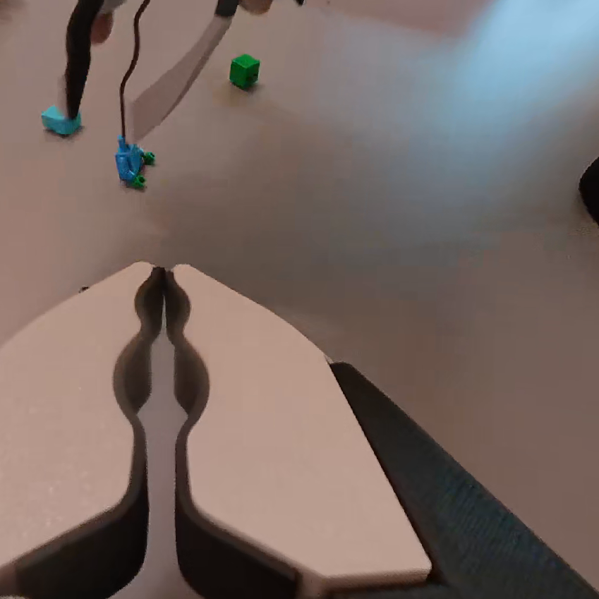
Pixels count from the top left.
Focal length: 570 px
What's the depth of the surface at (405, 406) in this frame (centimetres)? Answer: 21.6 cm
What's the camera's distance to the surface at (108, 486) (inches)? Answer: 2.7 in
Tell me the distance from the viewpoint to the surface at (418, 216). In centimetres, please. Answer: 28.7 cm
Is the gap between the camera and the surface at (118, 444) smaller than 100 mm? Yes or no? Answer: yes
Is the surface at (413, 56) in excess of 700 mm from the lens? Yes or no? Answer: no
